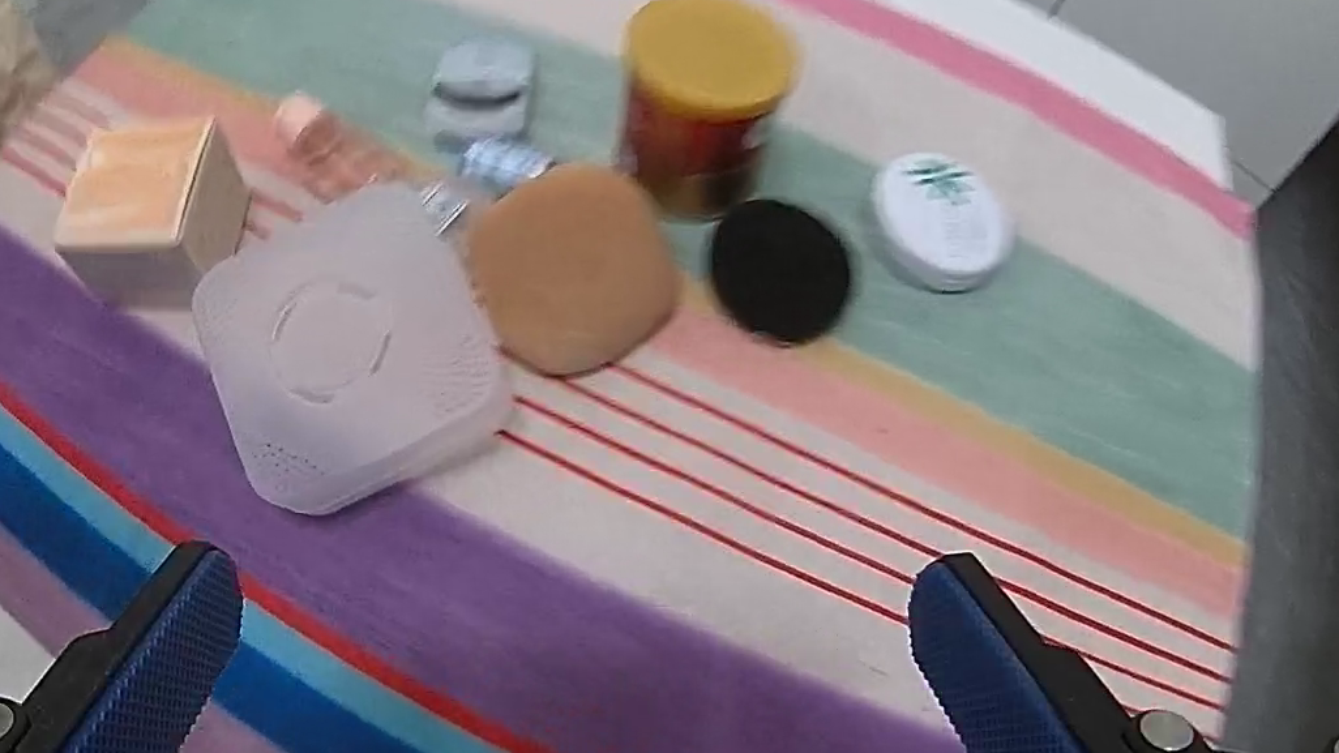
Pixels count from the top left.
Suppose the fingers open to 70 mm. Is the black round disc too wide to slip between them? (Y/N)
N
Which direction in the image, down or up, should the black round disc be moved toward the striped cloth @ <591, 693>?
Down
